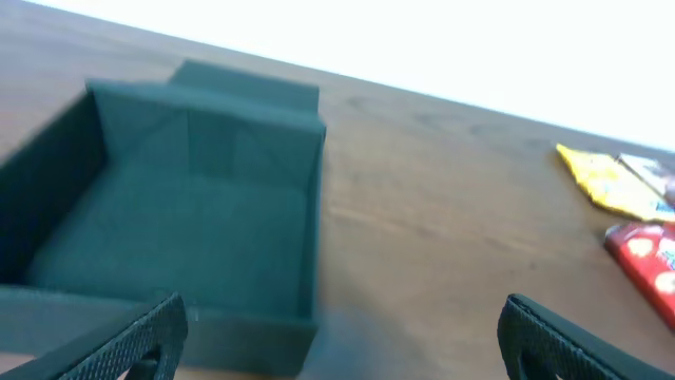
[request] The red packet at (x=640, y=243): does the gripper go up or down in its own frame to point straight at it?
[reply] You'd move down.
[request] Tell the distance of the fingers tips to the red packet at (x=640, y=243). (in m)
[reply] Around 0.433 m, I'd say.
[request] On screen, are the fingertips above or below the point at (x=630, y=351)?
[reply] The fingertips appear above the point at (x=630, y=351) in the photo.
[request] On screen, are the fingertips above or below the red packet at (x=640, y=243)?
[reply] In the photo, the fingertips are below the red packet at (x=640, y=243).
